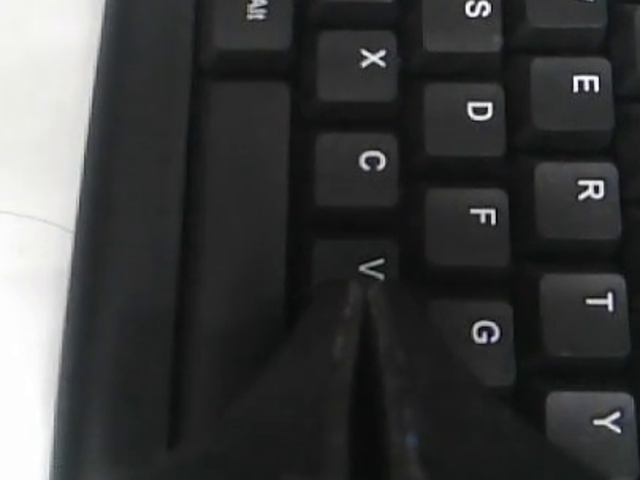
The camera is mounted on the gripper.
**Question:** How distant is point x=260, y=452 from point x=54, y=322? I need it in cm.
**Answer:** Approx. 8.8 cm.

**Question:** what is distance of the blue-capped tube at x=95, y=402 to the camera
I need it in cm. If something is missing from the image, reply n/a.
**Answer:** n/a

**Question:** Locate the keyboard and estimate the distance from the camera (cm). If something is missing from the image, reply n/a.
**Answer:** x=482, y=114, 13.2 cm

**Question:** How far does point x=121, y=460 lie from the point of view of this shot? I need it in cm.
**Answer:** Approx. 13.1 cm.

